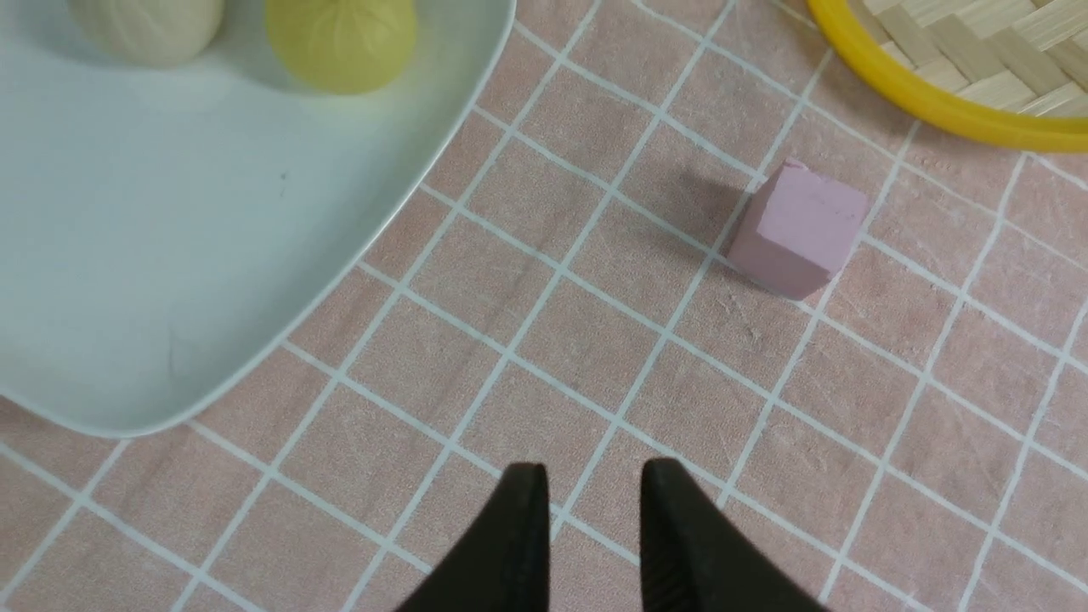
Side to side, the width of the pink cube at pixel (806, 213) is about 4 centimeters.
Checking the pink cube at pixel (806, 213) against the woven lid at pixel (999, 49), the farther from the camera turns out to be the woven lid.
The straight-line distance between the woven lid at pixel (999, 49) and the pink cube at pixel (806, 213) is 14 centimeters.
